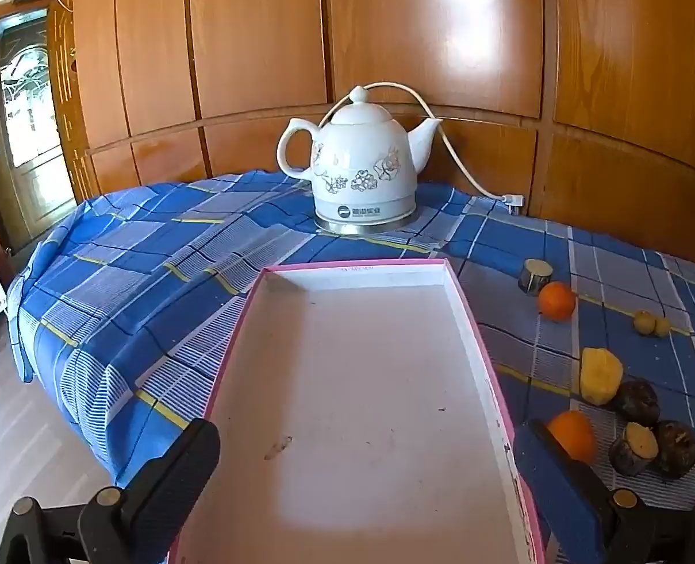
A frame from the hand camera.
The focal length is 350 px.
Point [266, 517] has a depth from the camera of 16.7 centimetres.
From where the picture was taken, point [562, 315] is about 28.9 centimetres away.
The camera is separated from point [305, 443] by 21.1 centimetres.
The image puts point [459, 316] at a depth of 28.9 centimetres.
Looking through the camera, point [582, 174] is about 46.4 centimetres away.
